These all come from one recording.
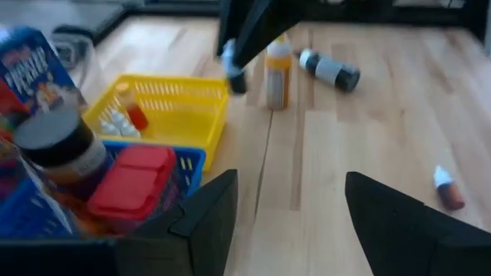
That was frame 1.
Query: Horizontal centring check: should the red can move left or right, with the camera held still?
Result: Right.
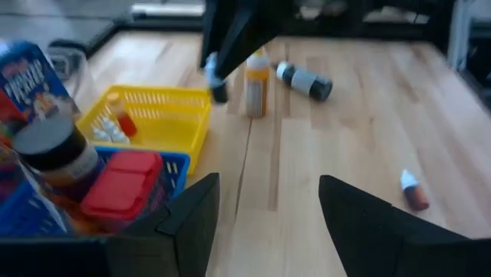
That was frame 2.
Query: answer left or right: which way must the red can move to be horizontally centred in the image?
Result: Right.
